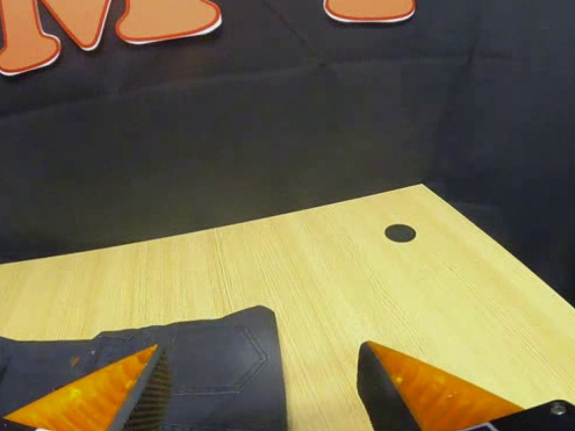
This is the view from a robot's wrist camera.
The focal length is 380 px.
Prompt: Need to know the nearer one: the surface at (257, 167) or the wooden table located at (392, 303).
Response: The wooden table located at (392, 303) sits closer.

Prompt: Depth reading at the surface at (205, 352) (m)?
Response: The surface at (205, 352) sits about 0.395 meters away.

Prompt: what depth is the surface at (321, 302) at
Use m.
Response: Around 0.530 meters.

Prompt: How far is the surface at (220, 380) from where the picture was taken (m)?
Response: I'd estimate 0.357 meters.

